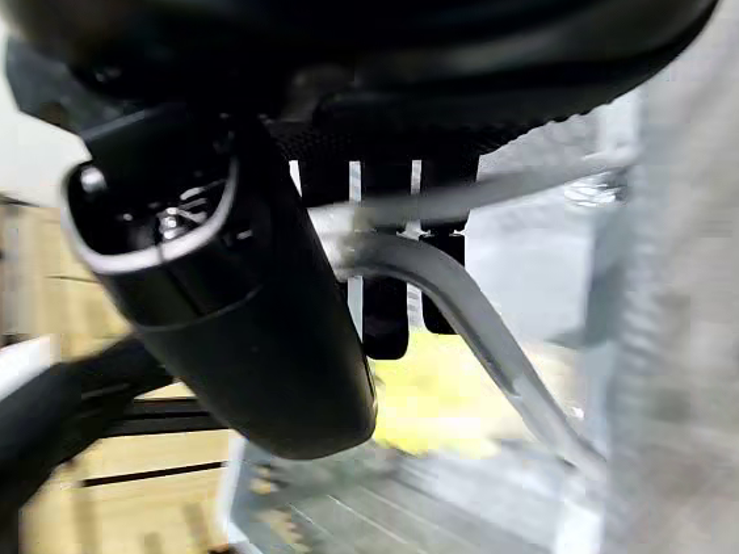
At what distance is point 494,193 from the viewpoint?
0.105 meters

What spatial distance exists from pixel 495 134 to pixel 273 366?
0.184 feet

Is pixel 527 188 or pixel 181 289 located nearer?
pixel 181 289

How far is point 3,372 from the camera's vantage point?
0.170 meters

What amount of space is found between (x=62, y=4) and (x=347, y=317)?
0.193ft

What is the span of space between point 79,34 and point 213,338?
42 millimetres

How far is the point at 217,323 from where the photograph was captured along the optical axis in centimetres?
6.0

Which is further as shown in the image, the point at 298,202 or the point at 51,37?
the point at 298,202

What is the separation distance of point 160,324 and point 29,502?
7.35 inches

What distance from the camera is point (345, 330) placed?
0.077 meters

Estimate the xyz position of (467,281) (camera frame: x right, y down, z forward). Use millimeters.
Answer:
(26, 1, 106)

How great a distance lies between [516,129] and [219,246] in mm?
51

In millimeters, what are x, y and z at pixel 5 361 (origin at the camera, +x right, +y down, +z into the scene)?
(-168, 39, 176)

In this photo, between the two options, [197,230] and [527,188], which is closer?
[197,230]

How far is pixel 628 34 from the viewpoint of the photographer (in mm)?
53

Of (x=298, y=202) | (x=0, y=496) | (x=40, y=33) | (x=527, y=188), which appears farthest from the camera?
(x=0, y=496)

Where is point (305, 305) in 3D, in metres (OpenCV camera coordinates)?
(-0.011, 0.005, 0.066)

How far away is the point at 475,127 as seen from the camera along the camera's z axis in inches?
2.58

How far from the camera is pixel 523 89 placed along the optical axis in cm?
5.7

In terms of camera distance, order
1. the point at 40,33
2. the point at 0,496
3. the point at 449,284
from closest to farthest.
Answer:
1. the point at 40,33
2. the point at 449,284
3. the point at 0,496

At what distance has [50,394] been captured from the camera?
0.562ft

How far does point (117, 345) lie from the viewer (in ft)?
0.694
